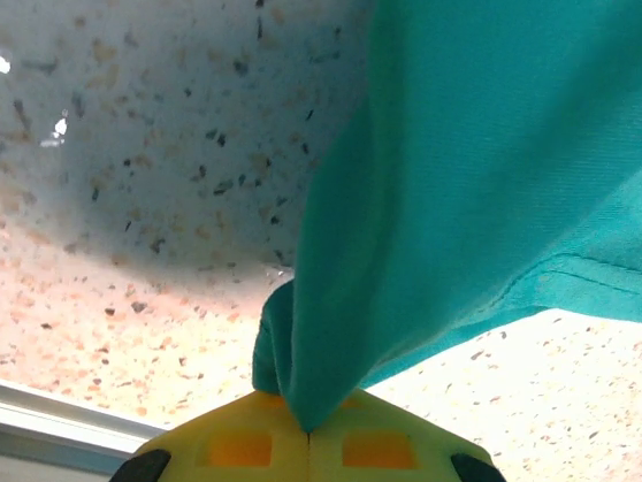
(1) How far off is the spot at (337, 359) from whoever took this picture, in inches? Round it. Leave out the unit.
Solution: 3
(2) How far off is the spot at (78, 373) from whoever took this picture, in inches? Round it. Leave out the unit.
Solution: 4
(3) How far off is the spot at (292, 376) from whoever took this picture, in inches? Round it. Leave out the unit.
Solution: 3
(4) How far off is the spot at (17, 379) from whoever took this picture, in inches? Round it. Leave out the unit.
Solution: 4
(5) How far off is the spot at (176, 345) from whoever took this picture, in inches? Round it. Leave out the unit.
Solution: 4
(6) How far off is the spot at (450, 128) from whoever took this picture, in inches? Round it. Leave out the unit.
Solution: 3
